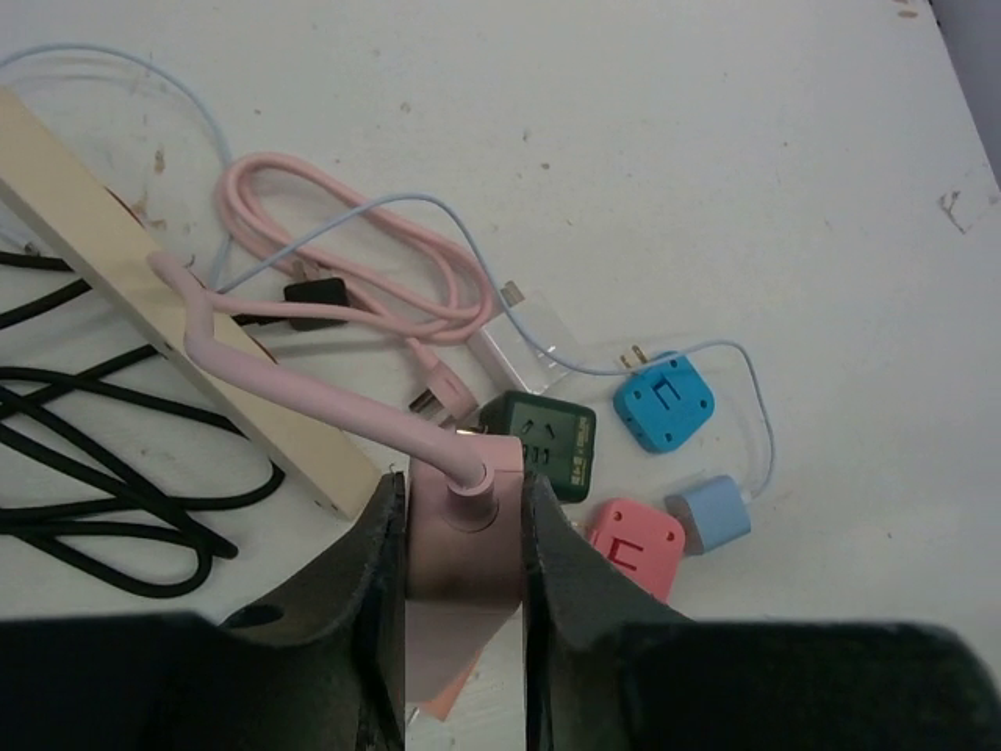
Assuming the long pink socket strip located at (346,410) and the white connector were identical in real size, which would cover more pixels, the long pink socket strip or the white connector?
The long pink socket strip.
Dragging the mouse pointer from the green plug to the long pink socket strip in this image, which way would it move, right or left?
Left.
Suppose someone stood far beyond both objects, looking straight back toward the camera. Which would be farther from them, the long pink socket strip or the green plug?
The long pink socket strip.
When shrinking the frame from the right edge only, which survives the crop longest, the light blue plug block located at (710,509) or the green plug?
The green plug.
Which image half, right or left, should the arm drop a lid in so it is on the other side from the long pink socket strip?
Right.
